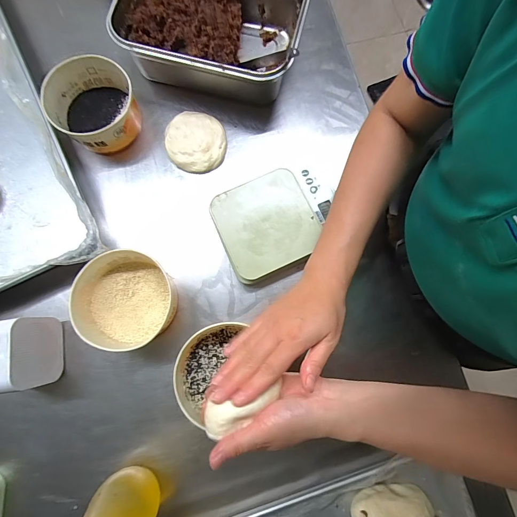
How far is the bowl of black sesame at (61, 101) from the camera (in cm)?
49.4
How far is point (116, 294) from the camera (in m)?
0.395
